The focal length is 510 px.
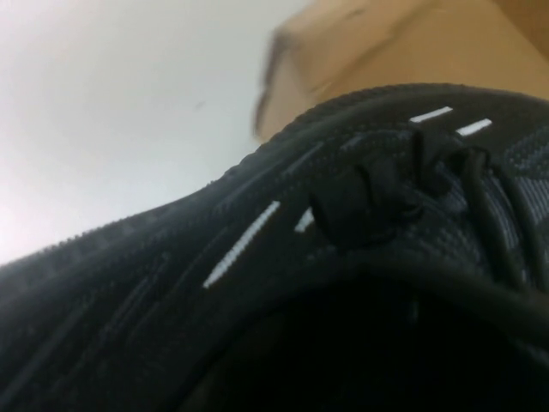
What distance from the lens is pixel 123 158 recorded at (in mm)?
350

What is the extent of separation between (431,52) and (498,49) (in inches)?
2.07

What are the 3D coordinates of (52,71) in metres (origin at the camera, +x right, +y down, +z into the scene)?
(-0.147, -0.096, 0.358)

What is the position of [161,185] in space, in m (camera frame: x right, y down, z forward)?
(-0.071, -0.018, 0.348)

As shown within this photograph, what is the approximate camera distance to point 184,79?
36.4 cm

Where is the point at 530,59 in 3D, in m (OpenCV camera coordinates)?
(0.192, -0.111, 0.380)

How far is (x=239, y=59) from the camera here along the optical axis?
1.216ft

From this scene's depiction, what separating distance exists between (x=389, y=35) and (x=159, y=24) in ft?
0.529

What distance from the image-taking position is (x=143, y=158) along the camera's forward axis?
1.151ft

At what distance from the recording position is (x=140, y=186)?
0.347m

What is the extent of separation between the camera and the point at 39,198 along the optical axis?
0.340 m

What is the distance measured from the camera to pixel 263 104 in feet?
1.196

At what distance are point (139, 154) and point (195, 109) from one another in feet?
0.163

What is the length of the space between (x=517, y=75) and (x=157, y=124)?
0.859 feet

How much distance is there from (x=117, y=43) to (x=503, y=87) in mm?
276

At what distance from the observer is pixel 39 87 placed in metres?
0.355

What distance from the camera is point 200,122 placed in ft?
1.177

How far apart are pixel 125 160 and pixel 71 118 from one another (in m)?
0.047
